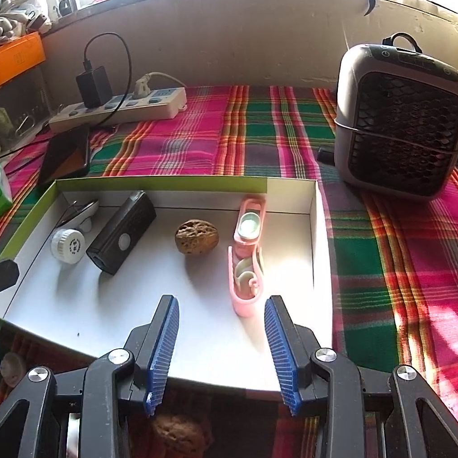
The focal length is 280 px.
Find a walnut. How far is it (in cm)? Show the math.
Pixel: (197, 236)
Edge pixels: (174, 237), (218, 237)
Apparent size = 218 - 174 = 44 px
True size ≈ 3.0 cm
Distance = focal length · true size / apparent size = 280 · 3.0 / 44 = 19.1 cm
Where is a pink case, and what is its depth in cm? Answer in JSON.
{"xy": [246, 251], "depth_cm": 17.9}
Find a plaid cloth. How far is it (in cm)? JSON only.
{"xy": [423, 256], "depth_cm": 17.7}
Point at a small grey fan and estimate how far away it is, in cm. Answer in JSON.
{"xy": [401, 121], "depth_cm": 16.7}
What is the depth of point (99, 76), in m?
0.374
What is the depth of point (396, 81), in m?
0.149
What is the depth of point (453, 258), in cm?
16.9
